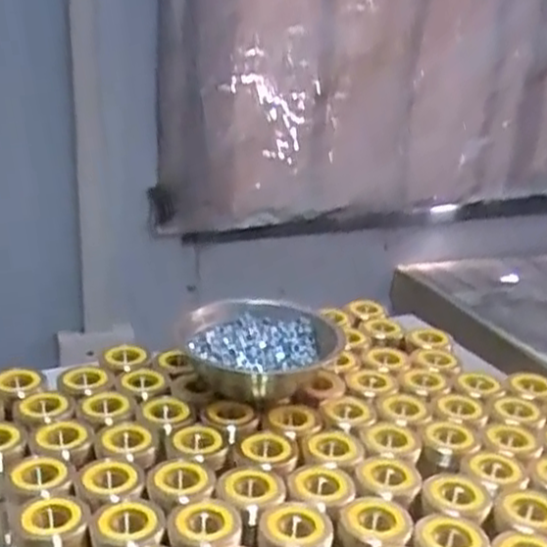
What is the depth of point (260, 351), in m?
0.547
